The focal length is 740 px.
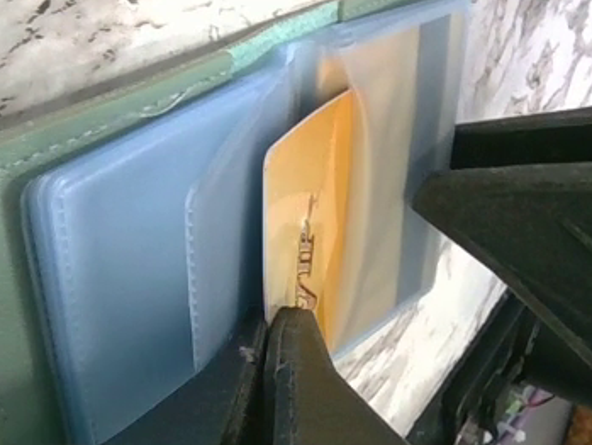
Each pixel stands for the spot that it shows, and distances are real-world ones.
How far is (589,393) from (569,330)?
227 millimetres

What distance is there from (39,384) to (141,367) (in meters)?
0.017

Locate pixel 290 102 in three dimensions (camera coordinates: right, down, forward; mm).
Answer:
(-1, -24, 146)

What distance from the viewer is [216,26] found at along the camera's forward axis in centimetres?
13.3

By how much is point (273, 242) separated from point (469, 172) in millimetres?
67

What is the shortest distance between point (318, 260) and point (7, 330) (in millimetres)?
74

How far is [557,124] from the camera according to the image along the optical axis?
20.0 cm

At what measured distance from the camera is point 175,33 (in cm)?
12.6

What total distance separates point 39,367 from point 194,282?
0.030m

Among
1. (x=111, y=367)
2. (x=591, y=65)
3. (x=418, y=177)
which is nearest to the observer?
(x=111, y=367)

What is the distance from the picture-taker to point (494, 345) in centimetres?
37.0

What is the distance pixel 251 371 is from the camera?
10.6 centimetres

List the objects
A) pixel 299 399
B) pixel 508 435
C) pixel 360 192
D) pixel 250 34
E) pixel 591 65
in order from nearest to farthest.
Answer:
pixel 299 399
pixel 250 34
pixel 360 192
pixel 591 65
pixel 508 435

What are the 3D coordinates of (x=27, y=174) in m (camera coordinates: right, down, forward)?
(-0.037, -0.007, 0.102)

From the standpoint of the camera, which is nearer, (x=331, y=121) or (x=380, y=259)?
(x=331, y=121)

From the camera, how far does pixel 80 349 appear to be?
11.1 centimetres

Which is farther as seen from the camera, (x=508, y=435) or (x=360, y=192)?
(x=508, y=435)

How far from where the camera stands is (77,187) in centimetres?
10.3

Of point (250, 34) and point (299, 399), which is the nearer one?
point (299, 399)

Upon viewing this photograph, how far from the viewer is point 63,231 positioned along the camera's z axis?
0.338 feet

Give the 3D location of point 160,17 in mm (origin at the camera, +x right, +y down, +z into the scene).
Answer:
(-22, -34, 122)

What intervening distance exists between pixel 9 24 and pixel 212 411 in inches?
2.29

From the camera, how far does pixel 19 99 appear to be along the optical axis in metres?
0.105
